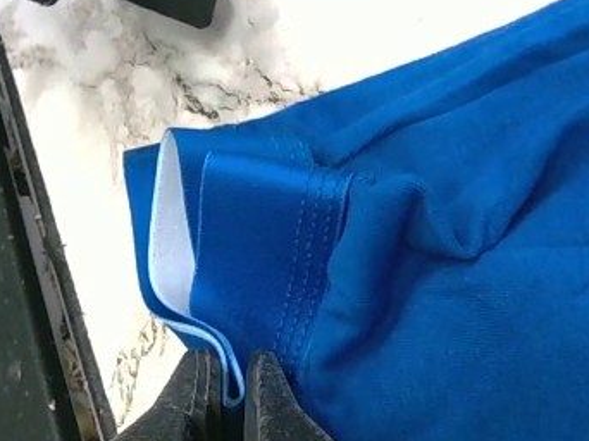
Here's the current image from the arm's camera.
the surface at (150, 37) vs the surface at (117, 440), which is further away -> The surface at (150, 37), by depth.
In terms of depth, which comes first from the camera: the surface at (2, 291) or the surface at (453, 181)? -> Going with the surface at (453, 181).
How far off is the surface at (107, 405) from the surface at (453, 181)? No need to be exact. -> Approximately 0.12 m.
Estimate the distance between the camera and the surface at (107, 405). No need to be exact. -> It's roughly 0.19 m from the lens.
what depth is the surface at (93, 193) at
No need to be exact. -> 0.23 m or so.
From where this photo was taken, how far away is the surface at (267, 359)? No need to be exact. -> Its depth is about 0.13 m.
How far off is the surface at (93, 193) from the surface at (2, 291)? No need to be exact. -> Best guess: 0.05 m.
